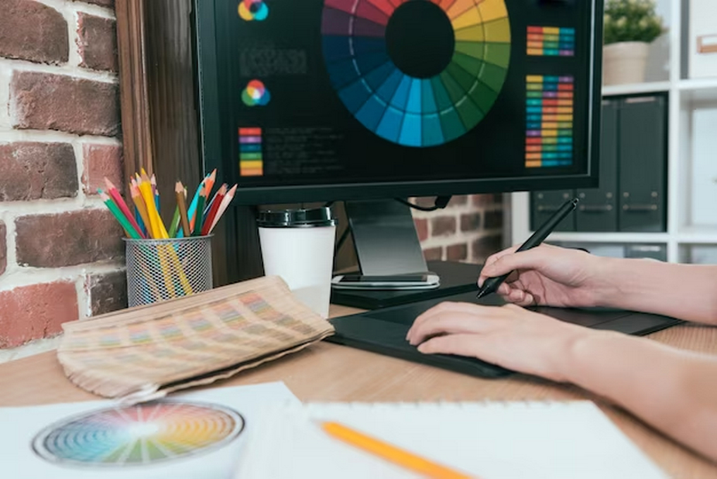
Of the monitor stand and the white paper coffee cup, the camera is closer to the white paper coffee cup.
Measured from the camera, the closer of the black device on desk located at <403, 318> and point <499, 374> is point <499, 374>.
The distance between the camera and the stylus pen comes out to 1.26 meters.
From the lens, point <156, 5> is about 1.25 meters away.
The depth of point <665, 236> is 2.00 meters.
From the lens, point <261, 367> is about 1.01 meters away.
A straight line from the monitor stand located at <396, 256> to the white paper coffee cup located at <300, 253> would be 0.25 meters long.
A straight line from the stylus pen located at <530, 244> to point <665, 236> would be 0.83 meters long.
